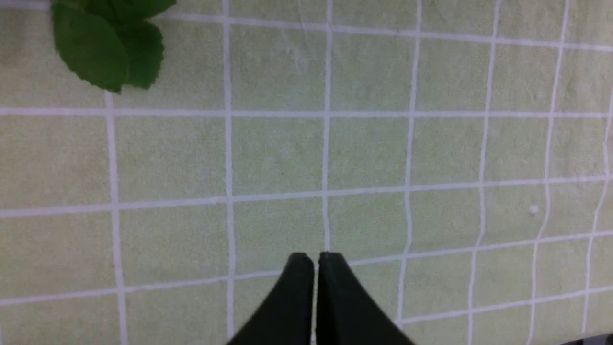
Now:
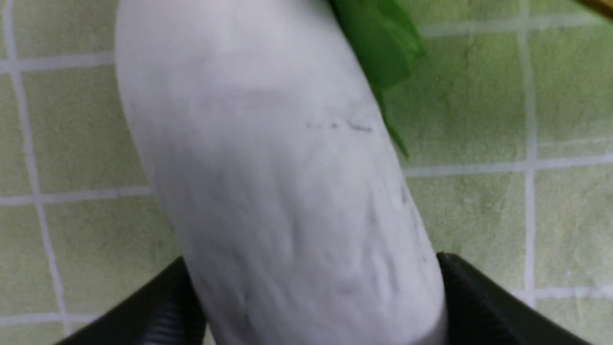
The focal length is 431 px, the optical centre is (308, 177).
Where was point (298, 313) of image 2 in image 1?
out of view
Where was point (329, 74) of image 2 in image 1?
out of view
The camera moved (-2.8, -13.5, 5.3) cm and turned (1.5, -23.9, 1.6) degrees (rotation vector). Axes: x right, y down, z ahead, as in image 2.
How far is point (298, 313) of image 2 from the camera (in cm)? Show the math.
Same point in image 1: out of view, so can't triangulate
Estimated depth ≈ 8.0 cm
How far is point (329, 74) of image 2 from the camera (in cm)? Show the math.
Same point in image 1: out of view, so can't triangulate
Estimated depth ≈ 8.5 cm
